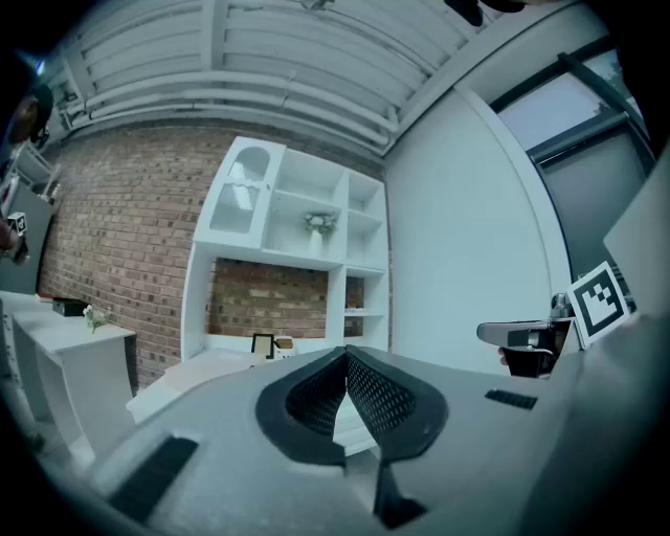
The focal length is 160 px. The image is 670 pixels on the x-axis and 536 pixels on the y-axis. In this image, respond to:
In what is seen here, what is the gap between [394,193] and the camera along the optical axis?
4.627 ft

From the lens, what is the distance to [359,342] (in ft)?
3.23

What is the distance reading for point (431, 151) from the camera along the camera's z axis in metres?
1.01

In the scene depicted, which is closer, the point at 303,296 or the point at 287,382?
the point at 287,382

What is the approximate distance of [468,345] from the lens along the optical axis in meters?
0.69

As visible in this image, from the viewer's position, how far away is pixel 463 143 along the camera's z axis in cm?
76.2

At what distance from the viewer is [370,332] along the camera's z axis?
953mm

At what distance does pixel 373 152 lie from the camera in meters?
1.47

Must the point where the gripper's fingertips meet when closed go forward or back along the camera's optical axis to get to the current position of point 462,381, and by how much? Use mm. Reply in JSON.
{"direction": "back", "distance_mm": 57}

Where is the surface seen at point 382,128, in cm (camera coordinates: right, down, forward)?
(39.8, -130.3, 116.6)

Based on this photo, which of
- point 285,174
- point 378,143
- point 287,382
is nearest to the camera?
point 287,382

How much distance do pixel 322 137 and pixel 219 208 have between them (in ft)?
4.25

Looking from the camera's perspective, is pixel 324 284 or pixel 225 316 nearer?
pixel 225 316

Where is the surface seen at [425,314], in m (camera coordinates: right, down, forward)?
(0.584, 0.316, 0.985)

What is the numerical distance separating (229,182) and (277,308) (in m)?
0.73

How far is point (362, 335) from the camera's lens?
108.7cm

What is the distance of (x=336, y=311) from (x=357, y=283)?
0.38 meters

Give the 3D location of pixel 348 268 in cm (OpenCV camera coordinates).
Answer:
(4.4, 0.1, 82.8)

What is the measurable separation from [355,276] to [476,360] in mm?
883

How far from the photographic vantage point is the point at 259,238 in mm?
630

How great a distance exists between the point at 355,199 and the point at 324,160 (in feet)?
1.36

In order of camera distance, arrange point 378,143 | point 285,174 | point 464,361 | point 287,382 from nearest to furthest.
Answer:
point 287,382 → point 464,361 → point 285,174 → point 378,143

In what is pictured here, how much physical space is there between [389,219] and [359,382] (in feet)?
5.00

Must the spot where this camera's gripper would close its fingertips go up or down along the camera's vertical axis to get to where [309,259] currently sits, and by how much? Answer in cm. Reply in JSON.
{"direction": "up", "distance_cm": 9.7}

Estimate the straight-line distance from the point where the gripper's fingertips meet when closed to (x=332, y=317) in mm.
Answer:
789

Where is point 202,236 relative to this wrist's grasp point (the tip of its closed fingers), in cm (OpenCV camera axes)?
(-57.5, -18.7, 42.2)

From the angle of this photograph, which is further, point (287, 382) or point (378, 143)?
point (378, 143)
